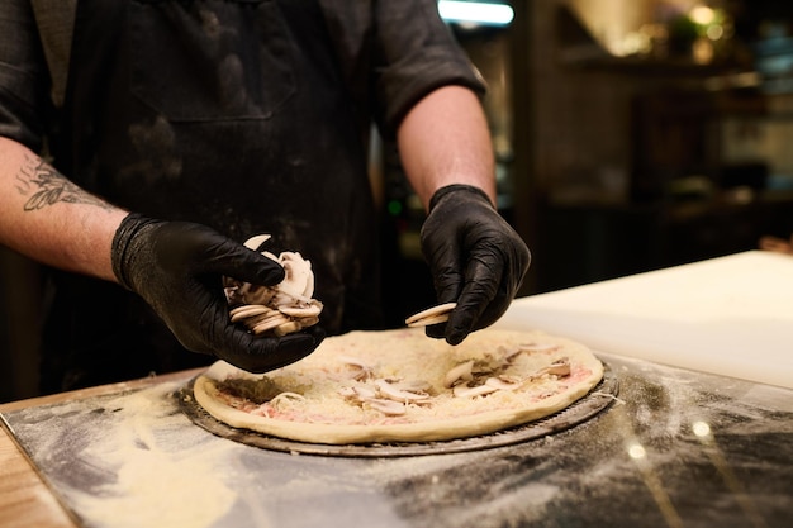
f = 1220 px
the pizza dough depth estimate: 1038 millimetres
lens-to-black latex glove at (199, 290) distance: 973 millimetres
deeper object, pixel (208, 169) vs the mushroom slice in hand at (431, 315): pixel (208, 169)
